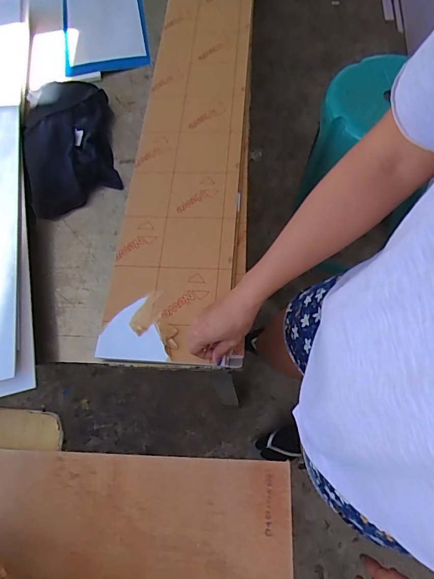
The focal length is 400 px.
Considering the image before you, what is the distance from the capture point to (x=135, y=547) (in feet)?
1.661

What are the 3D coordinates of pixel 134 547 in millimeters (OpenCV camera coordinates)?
(-106, 330, 507)

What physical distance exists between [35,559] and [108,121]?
796 mm

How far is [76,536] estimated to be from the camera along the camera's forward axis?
1.701 ft

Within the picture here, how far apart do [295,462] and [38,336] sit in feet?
2.953

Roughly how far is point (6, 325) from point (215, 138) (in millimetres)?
517

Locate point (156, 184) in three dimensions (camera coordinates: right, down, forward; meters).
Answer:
(-0.114, -0.198, 0.747)

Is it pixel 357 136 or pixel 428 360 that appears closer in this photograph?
pixel 428 360

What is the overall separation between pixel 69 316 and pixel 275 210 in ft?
3.786

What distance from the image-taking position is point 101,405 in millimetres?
1386

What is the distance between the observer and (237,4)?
0.977 m

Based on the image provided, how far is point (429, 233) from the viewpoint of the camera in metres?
0.255

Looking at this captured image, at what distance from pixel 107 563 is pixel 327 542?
87.7 centimetres

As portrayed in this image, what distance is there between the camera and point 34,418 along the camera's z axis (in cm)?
60.9

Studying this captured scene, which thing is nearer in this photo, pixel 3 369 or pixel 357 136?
pixel 3 369

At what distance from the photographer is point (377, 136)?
0.375 m

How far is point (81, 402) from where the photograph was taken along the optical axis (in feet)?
4.574

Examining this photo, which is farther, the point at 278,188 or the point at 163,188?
the point at 278,188

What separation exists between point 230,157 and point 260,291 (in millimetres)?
367

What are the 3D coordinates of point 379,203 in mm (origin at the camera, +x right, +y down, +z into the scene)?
(168, -88, 407)

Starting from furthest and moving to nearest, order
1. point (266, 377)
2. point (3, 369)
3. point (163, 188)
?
point (266, 377) > point (163, 188) > point (3, 369)

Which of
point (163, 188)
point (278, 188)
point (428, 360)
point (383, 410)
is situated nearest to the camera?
point (428, 360)

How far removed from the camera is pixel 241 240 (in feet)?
2.256
